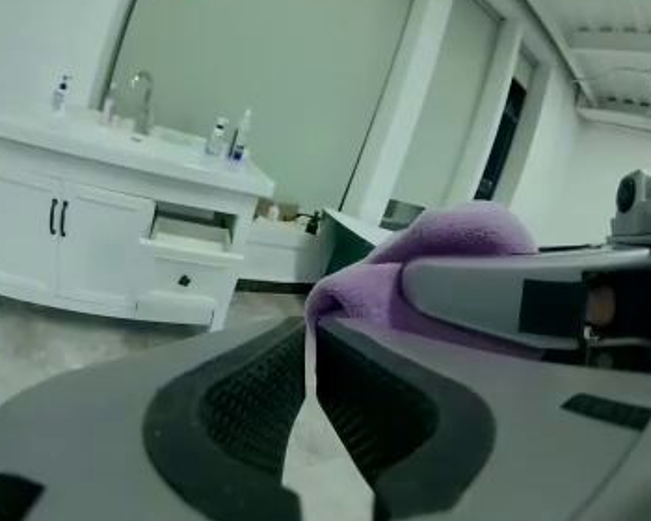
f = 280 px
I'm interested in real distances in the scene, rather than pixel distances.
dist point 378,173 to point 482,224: 167.9 centimetres
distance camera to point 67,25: 59.8 centimetres
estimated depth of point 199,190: 82.4 centimetres
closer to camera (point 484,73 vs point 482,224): Point 482,224
